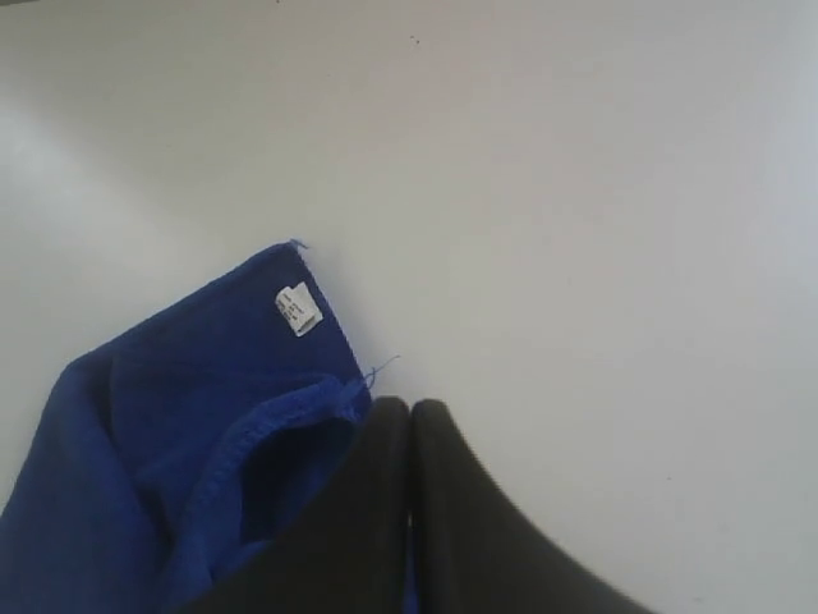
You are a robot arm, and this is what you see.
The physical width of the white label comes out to 0.7 inches.
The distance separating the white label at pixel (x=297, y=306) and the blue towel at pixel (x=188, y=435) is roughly 3.4 inches.
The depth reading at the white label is 13.3 inches.
